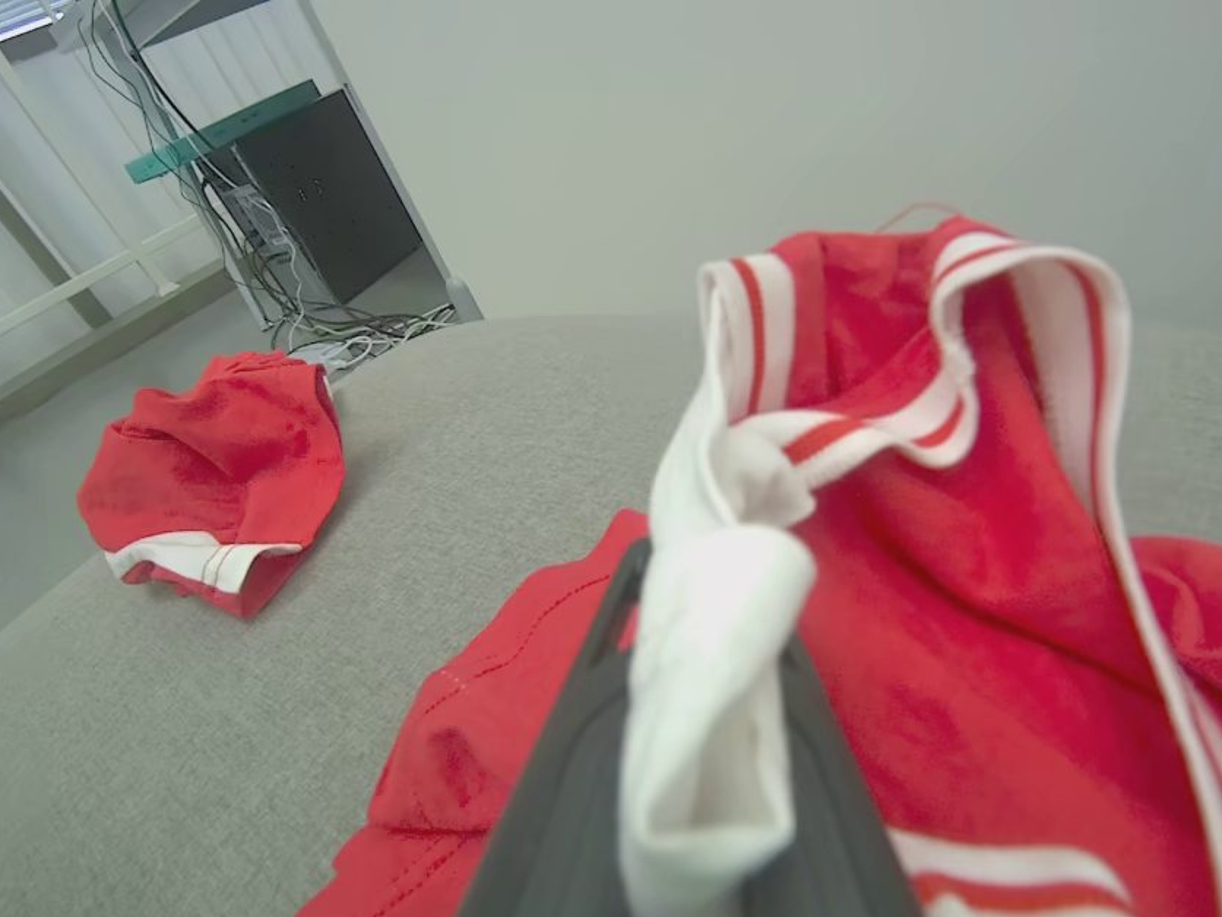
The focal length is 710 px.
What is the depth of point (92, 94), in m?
2.139
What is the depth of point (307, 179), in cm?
175.0
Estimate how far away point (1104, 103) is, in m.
0.454
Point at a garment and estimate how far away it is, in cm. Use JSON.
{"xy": [218, 465], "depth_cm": 33.7}
